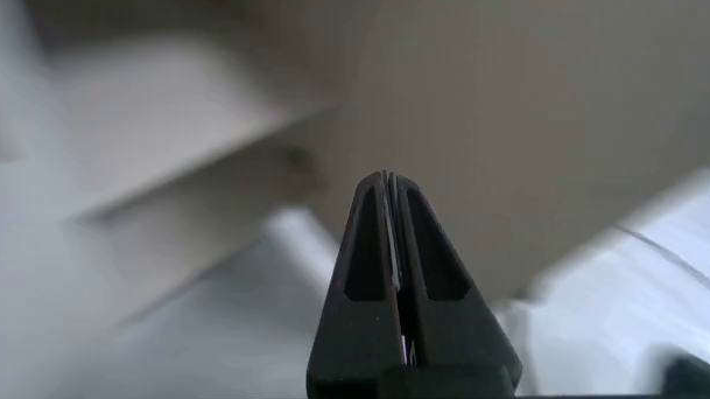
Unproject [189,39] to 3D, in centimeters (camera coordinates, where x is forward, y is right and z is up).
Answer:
(56.2, -24.4, 23.6)

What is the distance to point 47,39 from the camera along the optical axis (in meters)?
0.468

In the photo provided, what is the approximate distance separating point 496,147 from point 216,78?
0.391 m

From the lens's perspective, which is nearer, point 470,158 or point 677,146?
point 677,146

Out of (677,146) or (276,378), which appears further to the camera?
(276,378)

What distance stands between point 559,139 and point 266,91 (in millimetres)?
392

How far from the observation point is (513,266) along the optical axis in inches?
22.81

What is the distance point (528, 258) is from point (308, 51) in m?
0.459

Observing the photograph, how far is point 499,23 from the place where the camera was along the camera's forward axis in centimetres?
40.4

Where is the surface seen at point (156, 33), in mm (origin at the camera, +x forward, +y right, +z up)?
(546, -284, 238)

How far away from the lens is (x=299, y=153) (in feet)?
2.372

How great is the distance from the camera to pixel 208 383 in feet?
2.160

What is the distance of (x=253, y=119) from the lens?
1.669ft

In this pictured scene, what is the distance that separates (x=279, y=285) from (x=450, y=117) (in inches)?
19.69

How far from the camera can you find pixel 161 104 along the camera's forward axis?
1.552ft

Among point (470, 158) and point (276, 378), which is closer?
point (470, 158)

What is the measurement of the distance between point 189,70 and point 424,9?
32.3 centimetres

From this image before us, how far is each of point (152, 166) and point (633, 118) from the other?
50.8 centimetres

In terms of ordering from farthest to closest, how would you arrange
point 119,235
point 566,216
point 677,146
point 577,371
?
point 577,371
point 119,235
point 566,216
point 677,146

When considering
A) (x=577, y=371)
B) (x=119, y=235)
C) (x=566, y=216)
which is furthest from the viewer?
(x=577, y=371)

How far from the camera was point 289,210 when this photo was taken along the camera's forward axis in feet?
2.581

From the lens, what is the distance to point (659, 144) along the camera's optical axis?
0.375m

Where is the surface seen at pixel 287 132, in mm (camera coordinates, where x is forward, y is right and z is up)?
(711, -125, 125)
